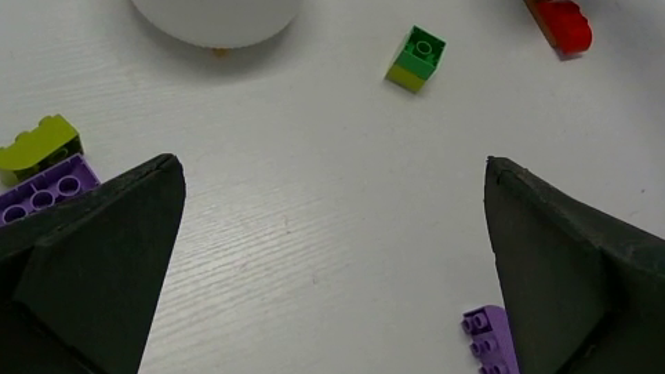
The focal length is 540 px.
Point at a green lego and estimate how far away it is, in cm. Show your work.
Location: (37, 149)
Opposite edges: (26, 132), (43, 168)
Size in the image = √((43 - 26)² + (168 - 132)²) = 40 px
Real size ≈ 2.4 cm
Depth = focal length · real size / size in the image = 540 · 2.4 / 40 = 32.4 cm
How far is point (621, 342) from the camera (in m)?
0.073
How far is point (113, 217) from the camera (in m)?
0.107
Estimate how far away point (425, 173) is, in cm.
43.8
